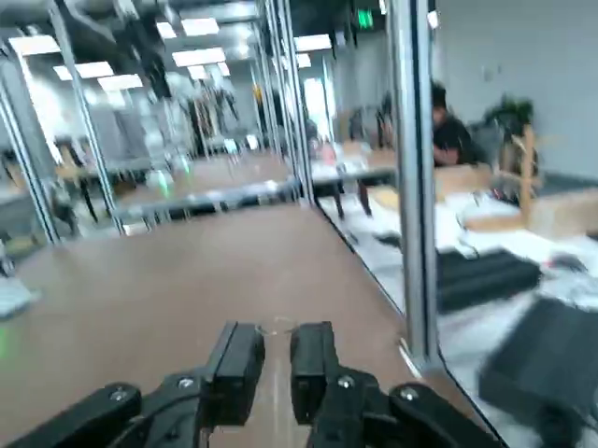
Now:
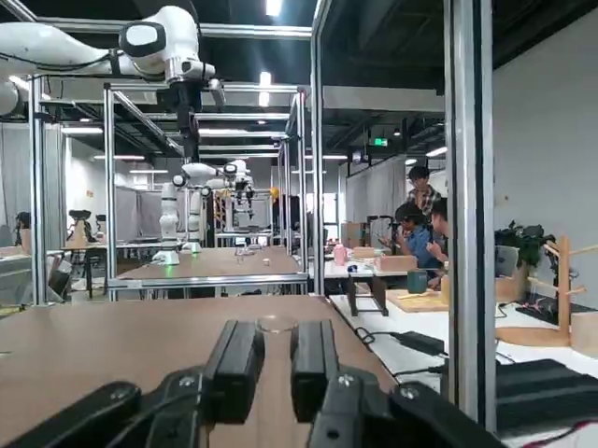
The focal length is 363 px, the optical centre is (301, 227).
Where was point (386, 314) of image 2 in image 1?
[369, 213]
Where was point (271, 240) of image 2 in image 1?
[261, 141]
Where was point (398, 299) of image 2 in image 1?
[380, 197]
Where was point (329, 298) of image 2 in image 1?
[319, 203]
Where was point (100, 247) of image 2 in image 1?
[92, 173]
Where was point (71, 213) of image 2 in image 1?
[53, 141]
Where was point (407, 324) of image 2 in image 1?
[387, 222]
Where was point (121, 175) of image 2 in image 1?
[92, 91]
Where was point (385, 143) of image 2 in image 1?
[369, 18]
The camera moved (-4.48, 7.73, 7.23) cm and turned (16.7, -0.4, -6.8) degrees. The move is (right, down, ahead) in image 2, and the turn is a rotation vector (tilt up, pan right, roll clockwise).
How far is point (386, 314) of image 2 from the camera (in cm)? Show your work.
Same point in image 1: (369, 213)
Lens distortion: small
Without the rotation = (369, 213) rotated by (-16.7, 0.4, 6.8) degrees = (369, 329)
Disparity in x = 369 − 386 = -17 px
Pixels from centre = 369 − 301 = 68 px
Depth = (focal length × move right − pixels from centre × move ahead) ÷ disparity = (363 × (-4.48) − 68 × 7.23) ÷ (-17) = (-1626.24 − 491.64) ÷ (-17) = -2117.88 ÷ (-17) = 124.6 cm
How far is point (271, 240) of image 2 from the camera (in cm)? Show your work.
Same point in image 1: (261, 141)
Lens distortion: small
Without the rotation = (261, 141) rotated by (-16.7, 0.4, 6.8) degrees = (269, 244)
Disparity in y = 244 − 240 = 4 px, too small to triangulate
Depth by eye ≈ 574.3 cm
